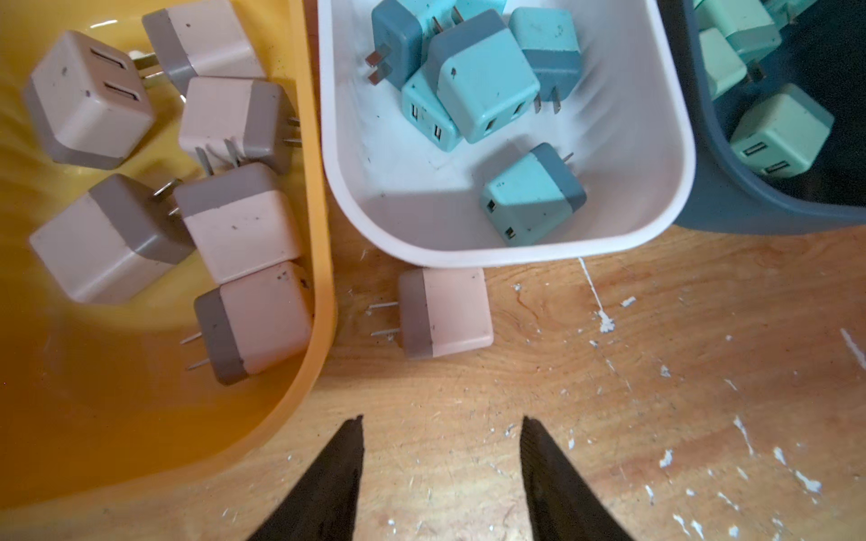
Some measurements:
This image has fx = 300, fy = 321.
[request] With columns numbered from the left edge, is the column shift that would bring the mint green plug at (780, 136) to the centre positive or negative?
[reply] negative
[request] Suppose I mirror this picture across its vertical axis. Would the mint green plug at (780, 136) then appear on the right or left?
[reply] left
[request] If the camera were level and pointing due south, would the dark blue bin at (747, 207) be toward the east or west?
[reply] west
